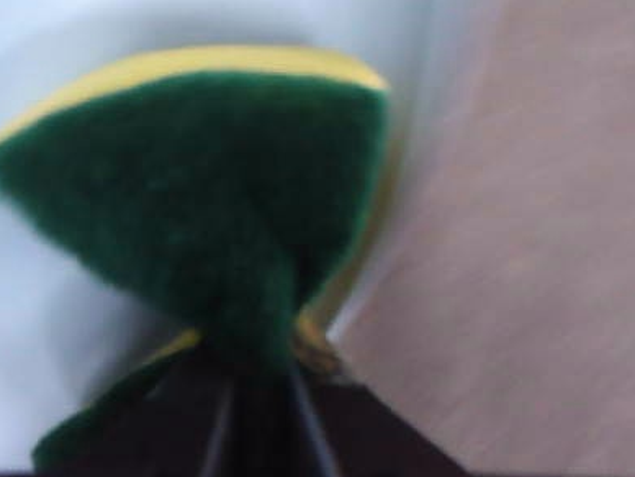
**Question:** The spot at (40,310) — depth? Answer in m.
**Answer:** The distance between the lens and the spot at (40,310) is 0.236 m.

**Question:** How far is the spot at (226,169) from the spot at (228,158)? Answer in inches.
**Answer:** Taking depth into account, the spot at (226,169) and the spot at (228,158) are 0.2 in apart.

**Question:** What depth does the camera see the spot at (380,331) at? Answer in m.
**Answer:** From where the picture was taken, the spot at (380,331) is about 0.288 m away.

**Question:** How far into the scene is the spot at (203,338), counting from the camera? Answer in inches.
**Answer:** In this image, the depth of the spot at (203,338) is roughly 5.1 in.

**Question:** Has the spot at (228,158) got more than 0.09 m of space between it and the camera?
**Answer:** yep

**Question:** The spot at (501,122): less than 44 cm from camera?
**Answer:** yep

